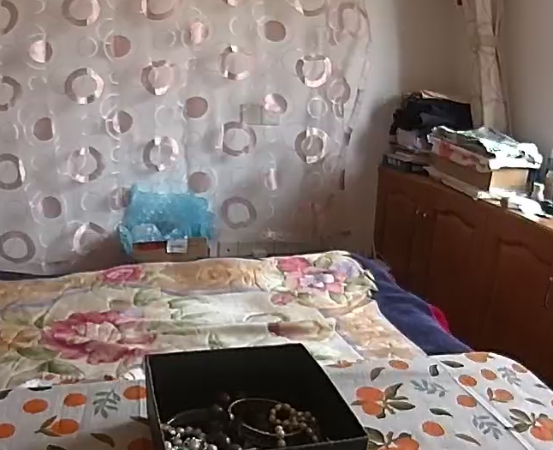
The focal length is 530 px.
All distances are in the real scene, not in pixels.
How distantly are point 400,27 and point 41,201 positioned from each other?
5.790 ft

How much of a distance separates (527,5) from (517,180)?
0.808 meters

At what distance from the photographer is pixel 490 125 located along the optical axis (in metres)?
2.126

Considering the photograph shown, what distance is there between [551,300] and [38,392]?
1521mm

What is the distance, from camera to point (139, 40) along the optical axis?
1.974 meters

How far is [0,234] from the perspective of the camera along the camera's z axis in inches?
76.41

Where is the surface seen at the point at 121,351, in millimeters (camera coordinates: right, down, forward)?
(-322, 260, 1038)

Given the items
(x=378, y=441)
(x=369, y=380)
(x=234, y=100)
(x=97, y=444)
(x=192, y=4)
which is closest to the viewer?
(x=97, y=444)

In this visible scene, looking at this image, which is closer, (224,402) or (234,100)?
(224,402)

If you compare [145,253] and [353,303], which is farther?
[145,253]

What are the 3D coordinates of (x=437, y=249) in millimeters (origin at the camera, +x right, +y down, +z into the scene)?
(645, 70, 2055)

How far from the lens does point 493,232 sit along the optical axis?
5.725ft

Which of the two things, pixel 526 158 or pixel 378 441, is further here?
pixel 526 158

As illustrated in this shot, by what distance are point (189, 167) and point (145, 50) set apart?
529 millimetres

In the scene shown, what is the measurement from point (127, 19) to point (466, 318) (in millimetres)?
1709

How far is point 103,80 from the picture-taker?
1966mm

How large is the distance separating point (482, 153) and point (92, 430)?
172.0 centimetres

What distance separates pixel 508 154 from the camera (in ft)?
5.842

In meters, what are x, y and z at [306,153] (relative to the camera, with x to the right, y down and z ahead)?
(0.133, -0.314, 2.277)

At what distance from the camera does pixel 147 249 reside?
6.483ft

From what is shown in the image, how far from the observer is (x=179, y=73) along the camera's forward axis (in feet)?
6.767

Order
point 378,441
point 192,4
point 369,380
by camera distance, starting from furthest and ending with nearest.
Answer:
point 192,4, point 369,380, point 378,441

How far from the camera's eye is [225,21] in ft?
6.757
